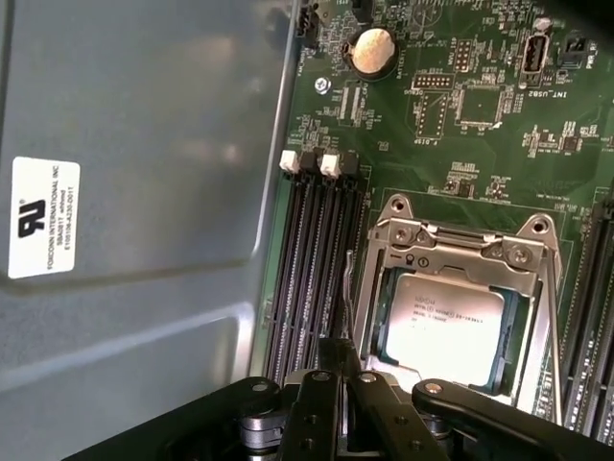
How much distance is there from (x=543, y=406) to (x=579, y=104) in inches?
4.57

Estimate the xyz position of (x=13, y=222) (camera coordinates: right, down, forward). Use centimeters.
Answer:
(-7.1, -0.3, 9.0)

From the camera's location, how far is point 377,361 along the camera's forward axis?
0.543 feet

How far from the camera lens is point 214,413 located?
3.74 inches

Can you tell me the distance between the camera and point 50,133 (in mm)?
94

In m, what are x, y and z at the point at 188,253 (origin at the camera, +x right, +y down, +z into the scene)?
(-0.047, 0.007, 0.148)

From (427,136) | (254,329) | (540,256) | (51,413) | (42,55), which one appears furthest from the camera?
(254,329)

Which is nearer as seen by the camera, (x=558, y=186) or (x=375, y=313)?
(x=558, y=186)

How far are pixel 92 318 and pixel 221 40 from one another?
0.11 metres

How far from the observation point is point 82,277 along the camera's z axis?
10.9 cm

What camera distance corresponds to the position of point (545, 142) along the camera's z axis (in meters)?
0.14

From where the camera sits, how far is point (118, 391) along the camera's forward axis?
13.3 cm

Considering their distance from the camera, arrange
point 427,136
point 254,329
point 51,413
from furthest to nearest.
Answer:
point 254,329 > point 427,136 > point 51,413

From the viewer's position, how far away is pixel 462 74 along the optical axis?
0.16m

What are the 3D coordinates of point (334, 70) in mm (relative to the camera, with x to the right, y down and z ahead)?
(13, -79, 180)

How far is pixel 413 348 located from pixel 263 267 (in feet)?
0.27

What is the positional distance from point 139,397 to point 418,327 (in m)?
0.11

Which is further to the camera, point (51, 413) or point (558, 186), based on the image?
point (558, 186)

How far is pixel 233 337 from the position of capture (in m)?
0.19

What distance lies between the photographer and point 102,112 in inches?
4.13

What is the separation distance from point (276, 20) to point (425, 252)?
0.12 meters

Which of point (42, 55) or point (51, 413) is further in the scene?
point (51, 413)

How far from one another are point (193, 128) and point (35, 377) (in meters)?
0.09
